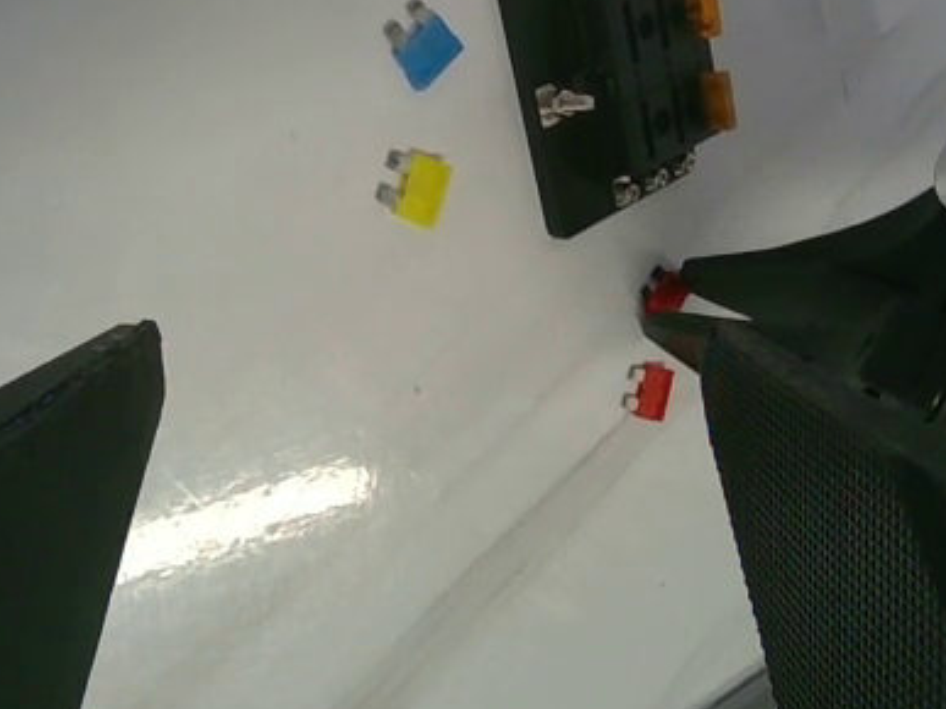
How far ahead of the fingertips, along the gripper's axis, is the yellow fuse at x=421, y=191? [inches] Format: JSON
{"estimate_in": 3.6}

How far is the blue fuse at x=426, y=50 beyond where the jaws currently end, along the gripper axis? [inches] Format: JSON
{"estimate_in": 4.7}

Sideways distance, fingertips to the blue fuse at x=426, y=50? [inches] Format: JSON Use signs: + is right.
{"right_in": 0.2}

